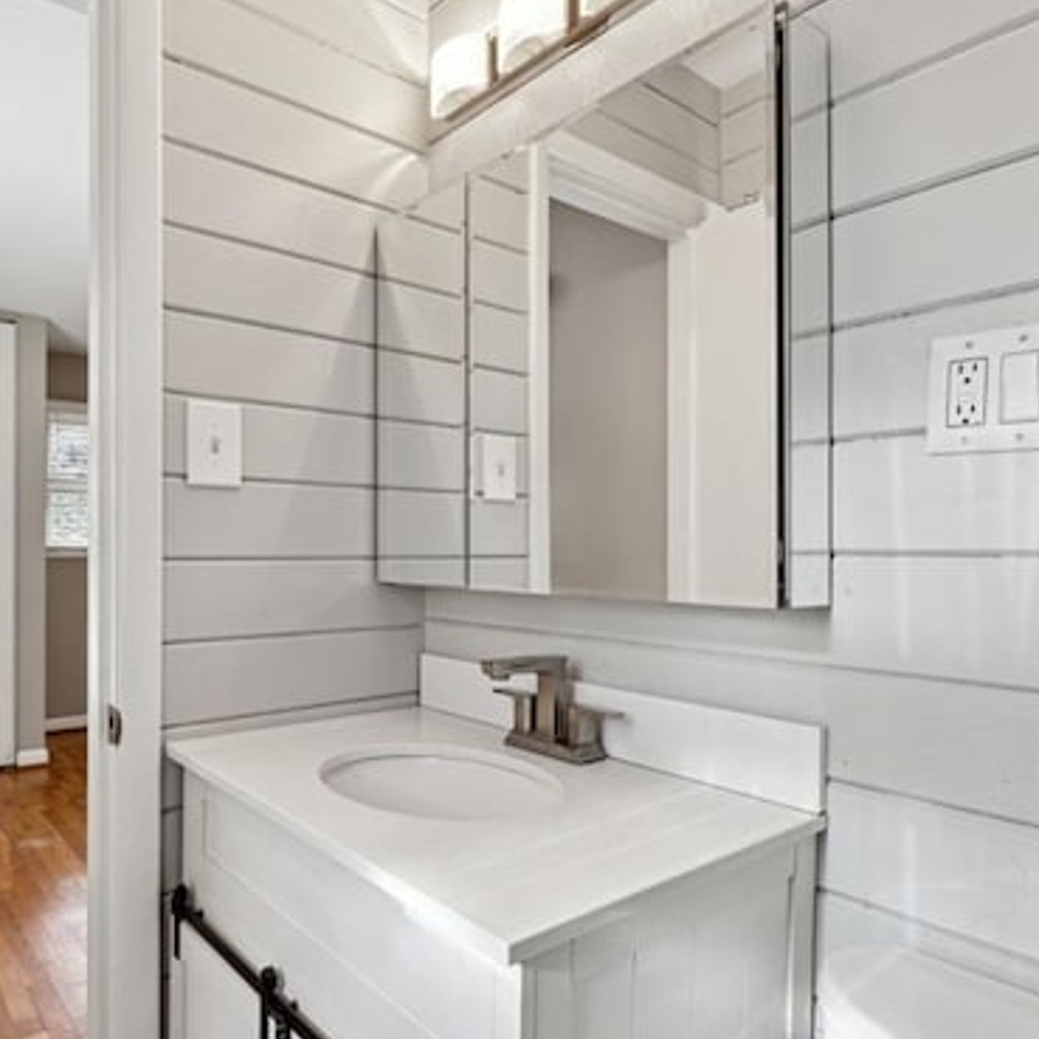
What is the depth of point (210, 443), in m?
1.347
